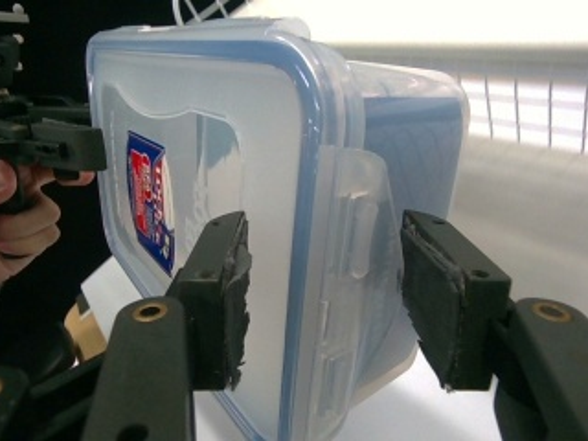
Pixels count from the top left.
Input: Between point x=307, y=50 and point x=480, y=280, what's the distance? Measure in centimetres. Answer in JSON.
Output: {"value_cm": 5.7}
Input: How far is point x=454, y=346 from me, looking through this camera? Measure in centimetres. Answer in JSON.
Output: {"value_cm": 7.4}
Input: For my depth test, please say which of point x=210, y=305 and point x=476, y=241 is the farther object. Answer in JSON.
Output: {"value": "point x=476, y=241"}
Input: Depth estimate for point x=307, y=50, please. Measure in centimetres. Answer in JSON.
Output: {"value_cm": 8.5}
